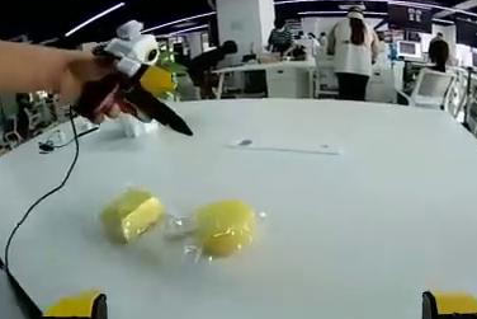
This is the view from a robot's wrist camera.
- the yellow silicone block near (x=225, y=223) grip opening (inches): 3.0
